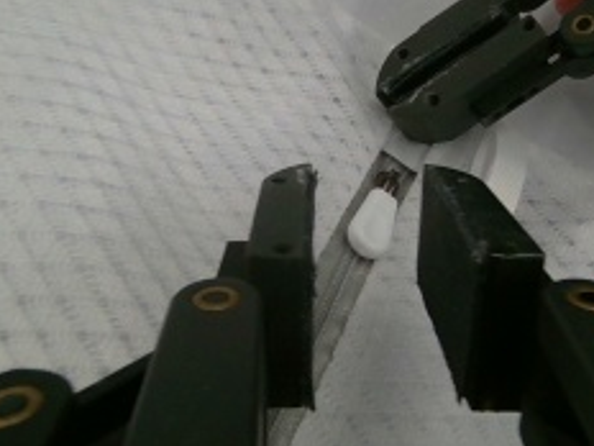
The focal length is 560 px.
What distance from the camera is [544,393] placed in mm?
74

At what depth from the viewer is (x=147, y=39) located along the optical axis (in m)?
0.139

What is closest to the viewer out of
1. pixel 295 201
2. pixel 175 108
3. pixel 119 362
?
pixel 295 201

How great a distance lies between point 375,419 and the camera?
0.127 meters

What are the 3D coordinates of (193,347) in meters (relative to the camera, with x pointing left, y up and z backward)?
(0.012, -0.014, -0.064)

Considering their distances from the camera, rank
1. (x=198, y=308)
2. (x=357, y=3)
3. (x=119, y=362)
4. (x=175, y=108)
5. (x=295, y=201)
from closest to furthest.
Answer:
(x=198, y=308) < (x=295, y=201) < (x=119, y=362) < (x=175, y=108) < (x=357, y=3)

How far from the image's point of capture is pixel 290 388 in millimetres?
80

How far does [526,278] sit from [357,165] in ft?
0.247

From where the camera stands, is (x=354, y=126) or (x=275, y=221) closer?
(x=275, y=221)

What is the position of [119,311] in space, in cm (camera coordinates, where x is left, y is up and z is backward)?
(3.6, -1.8, -11.6)

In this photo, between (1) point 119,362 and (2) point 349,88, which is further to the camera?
(2) point 349,88

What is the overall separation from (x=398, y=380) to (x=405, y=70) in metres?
0.076

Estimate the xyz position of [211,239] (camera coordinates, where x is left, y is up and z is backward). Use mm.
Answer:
(19, -4, -127)

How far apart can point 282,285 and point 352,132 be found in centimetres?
8.0

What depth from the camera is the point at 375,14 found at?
16.9 centimetres

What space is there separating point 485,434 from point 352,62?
104 millimetres

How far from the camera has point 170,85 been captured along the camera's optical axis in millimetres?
137

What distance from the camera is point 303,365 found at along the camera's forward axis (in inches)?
3.16

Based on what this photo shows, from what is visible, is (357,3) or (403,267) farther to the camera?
(357,3)

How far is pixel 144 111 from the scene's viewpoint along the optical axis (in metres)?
0.132

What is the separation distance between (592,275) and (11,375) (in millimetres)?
148

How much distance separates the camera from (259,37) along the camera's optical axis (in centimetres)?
15.0
